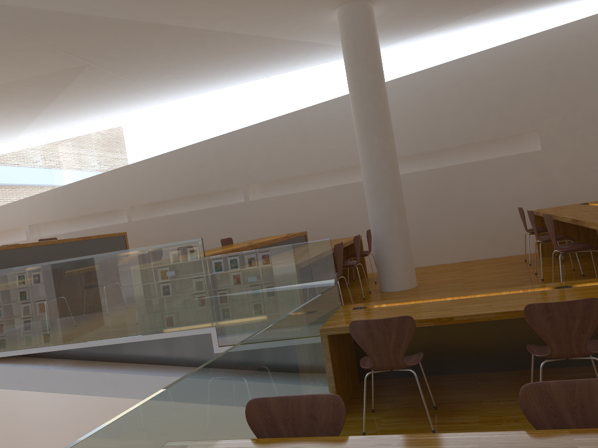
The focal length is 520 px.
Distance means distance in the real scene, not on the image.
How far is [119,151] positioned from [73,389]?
5.29 meters

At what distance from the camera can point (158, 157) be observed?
8.69m

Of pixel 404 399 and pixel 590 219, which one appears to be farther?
pixel 590 219

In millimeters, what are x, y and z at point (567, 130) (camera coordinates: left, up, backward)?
(-3588, 1245, -6925)

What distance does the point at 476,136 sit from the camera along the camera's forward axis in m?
7.25

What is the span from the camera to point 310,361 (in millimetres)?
3397

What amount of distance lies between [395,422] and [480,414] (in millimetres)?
514

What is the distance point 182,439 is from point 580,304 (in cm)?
209

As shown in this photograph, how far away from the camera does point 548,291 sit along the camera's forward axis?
3.45 m

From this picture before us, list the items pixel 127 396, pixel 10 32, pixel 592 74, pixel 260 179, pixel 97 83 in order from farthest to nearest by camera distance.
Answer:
pixel 260 179 > pixel 97 83 > pixel 592 74 > pixel 10 32 > pixel 127 396

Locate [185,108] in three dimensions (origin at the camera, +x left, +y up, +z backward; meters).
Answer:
(1.88, 1.92, -8.64)

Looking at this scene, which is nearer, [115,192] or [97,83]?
[97,83]

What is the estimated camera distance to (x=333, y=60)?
777cm

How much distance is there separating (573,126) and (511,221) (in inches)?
58.1

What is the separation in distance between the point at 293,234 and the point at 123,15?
10.7 ft

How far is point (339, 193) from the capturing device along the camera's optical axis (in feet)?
25.8

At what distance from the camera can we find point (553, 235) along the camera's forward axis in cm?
421

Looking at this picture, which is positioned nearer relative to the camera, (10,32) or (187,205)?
(10,32)

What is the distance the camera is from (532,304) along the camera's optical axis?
2.78 m

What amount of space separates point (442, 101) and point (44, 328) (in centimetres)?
576

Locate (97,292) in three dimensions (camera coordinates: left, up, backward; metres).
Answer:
(1.79, -0.61, -4.62)

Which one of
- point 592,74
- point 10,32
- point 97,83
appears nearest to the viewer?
point 10,32

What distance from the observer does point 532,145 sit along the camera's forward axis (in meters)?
7.25
